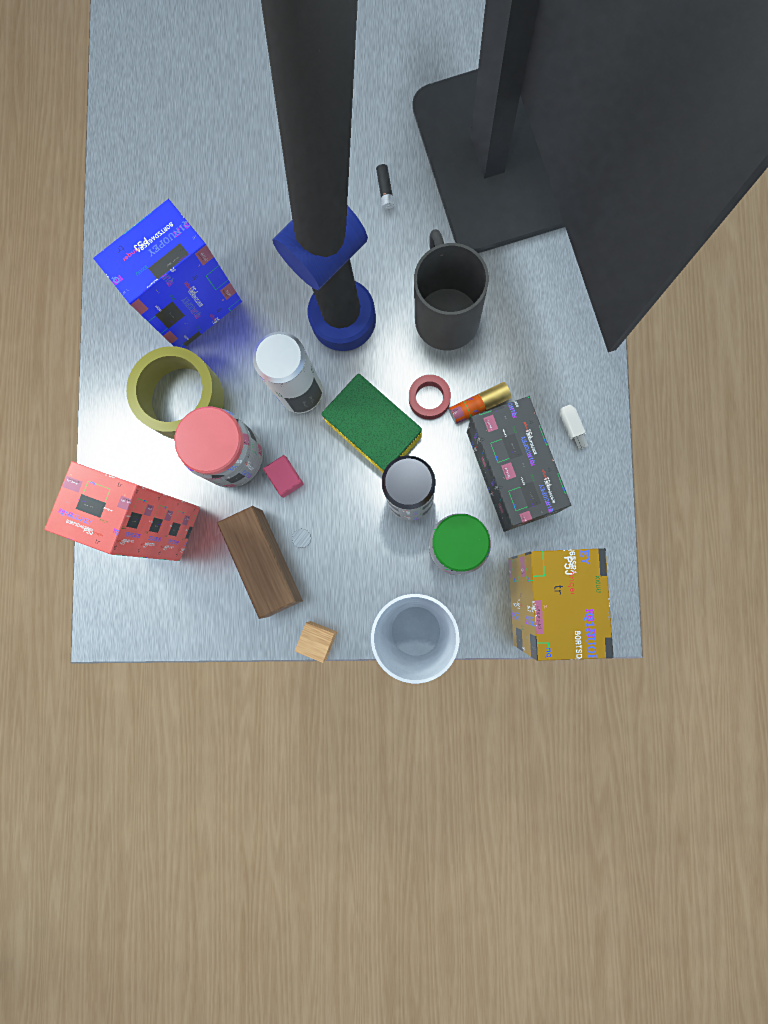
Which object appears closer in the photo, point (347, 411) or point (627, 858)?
point (347, 411)

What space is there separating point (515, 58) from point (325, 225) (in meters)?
0.275

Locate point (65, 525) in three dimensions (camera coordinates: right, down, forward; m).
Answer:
(-0.289, 0.012, 0.648)

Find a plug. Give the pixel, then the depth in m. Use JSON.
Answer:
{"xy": [574, 426], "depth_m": 0.808}

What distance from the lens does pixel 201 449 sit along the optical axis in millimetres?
740

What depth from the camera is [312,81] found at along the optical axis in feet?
1.193

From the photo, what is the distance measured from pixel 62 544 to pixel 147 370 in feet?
2.884

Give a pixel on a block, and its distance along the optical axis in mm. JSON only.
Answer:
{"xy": [259, 562], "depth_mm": 771}

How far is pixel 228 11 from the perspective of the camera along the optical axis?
896mm

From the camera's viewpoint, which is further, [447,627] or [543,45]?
[447,627]

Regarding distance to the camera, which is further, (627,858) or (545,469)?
(627,858)

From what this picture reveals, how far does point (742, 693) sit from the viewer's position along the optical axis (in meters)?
1.441

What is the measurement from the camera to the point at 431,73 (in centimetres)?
87.3

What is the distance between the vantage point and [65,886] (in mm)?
1473

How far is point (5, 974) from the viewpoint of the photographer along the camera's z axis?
146.1cm

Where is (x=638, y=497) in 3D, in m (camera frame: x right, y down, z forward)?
(0.532, -0.030, 1.492)

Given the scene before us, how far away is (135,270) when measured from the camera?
27.91 inches

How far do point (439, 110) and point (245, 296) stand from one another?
323 millimetres

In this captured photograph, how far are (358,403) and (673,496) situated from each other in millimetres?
941
